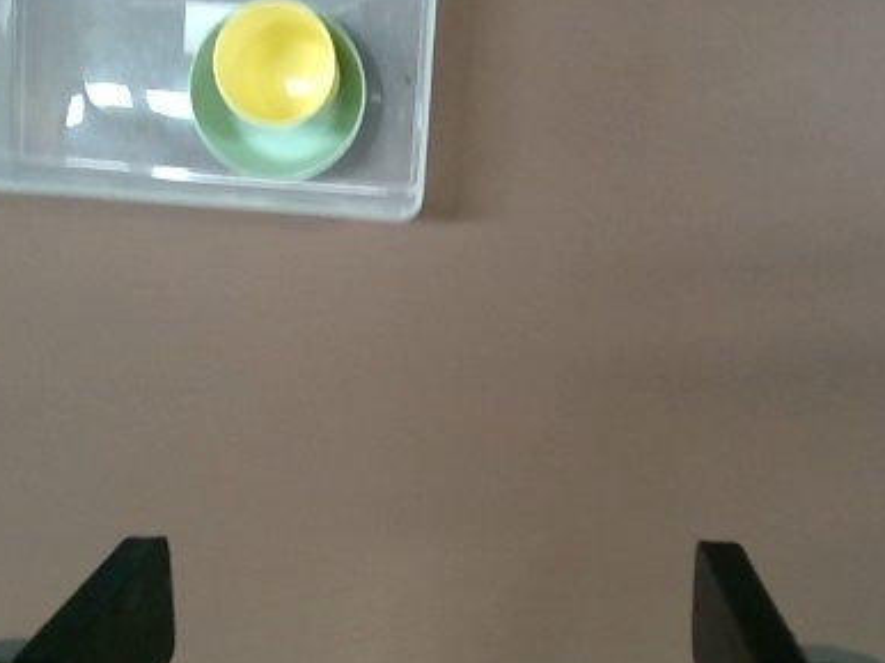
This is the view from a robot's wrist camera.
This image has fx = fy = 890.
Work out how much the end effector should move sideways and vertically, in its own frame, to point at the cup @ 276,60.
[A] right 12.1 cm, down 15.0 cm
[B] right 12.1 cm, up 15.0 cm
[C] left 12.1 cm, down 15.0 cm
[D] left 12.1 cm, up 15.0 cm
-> [D] left 12.1 cm, up 15.0 cm
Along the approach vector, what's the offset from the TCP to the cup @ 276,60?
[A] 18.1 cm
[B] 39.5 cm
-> [B] 39.5 cm
